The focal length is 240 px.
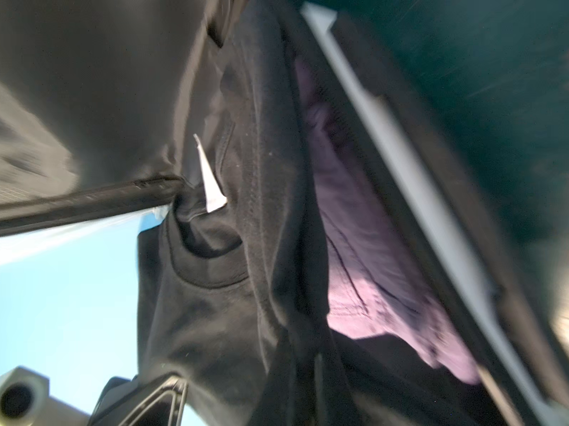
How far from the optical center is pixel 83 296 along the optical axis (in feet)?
2.28

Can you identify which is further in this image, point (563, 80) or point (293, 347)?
point (563, 80)

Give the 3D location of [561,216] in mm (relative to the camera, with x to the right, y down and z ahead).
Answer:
(170, 2, 137)

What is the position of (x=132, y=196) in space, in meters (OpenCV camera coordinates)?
(-0.226, -0.025, 0.370)

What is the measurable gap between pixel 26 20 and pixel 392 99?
21.9 centimetres

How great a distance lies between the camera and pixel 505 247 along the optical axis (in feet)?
0.35

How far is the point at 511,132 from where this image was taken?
0.462 feet

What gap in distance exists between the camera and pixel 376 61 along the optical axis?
117mm

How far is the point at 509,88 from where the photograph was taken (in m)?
0.14

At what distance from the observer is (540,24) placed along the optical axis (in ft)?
0.38

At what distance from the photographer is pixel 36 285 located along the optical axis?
2.169 ft

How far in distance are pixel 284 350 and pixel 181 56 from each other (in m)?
0.22

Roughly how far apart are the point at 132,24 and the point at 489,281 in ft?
0.85

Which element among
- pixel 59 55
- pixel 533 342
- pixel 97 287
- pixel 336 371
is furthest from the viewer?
pixel 97 287

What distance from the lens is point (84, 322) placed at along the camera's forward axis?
681 mm

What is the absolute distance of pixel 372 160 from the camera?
0.11 m

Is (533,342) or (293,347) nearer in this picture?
(293,347)

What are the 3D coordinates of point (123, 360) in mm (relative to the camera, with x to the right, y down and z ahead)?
(-429, 369, 695)

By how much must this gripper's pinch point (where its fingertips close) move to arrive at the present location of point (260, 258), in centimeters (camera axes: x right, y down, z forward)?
(-1.5, -2.6, 1.1)

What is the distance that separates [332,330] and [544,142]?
0.536 ft

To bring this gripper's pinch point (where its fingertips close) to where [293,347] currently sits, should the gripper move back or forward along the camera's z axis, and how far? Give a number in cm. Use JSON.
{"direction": "back", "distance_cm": 1.8}

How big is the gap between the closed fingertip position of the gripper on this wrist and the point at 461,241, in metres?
0.09

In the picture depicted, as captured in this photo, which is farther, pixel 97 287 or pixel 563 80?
pixel 97 287

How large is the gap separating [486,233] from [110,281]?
2.864 ft

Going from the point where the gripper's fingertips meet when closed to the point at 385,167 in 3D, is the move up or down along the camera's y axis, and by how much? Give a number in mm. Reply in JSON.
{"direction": "up", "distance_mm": 65}

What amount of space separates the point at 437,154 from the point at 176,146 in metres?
0.30

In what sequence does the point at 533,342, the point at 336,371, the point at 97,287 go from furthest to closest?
the point at 97,287 > the point at 533,342 > the point at 336,371
